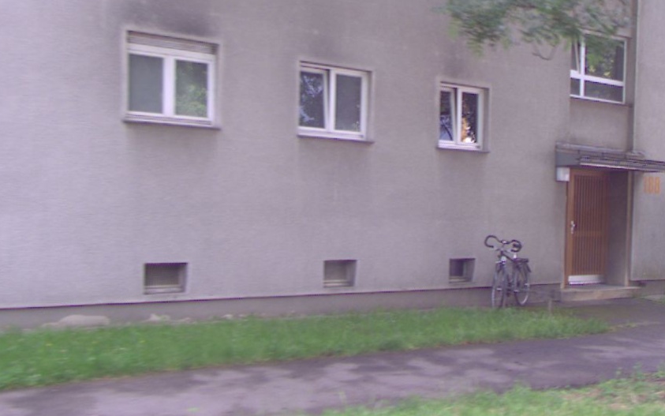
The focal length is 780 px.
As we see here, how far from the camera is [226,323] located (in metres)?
9.09

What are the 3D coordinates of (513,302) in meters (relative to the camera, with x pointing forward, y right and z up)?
(12.64, 2.99, -1.50)

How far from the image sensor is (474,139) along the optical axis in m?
12.6

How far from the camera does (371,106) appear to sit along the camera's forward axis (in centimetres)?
1146

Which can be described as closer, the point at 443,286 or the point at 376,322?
the point at 376,322

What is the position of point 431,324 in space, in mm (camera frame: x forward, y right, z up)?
(9452, 1223, -1367)

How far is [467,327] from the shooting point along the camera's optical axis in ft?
31.0

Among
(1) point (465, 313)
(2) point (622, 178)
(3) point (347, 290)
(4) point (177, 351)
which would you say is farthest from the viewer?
(2) point (622, 178)

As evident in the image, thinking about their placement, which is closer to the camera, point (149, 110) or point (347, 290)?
point (149, 110)

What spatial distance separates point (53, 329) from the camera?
876cm

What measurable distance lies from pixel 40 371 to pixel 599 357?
5.45m

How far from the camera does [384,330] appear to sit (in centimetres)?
914

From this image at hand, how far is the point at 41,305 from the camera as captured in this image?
930 centimetres

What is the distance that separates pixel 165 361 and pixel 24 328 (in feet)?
7.49

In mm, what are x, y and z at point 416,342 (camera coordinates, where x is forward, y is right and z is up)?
(8591, 941, -1438)

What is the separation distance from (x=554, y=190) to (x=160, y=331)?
7.47 m

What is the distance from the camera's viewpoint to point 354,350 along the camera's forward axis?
8119mm

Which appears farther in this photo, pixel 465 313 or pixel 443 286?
pixel 443 286

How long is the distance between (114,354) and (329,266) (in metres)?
4.46

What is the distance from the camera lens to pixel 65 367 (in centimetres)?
691

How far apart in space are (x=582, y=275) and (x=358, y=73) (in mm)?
6044

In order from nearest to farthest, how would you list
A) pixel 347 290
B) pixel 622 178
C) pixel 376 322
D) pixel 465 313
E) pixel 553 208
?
pixel 376 322, pixel 465 313, pixel 347 290, pixel 553 208, pixel 622 178

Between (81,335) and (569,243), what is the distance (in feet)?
29.7
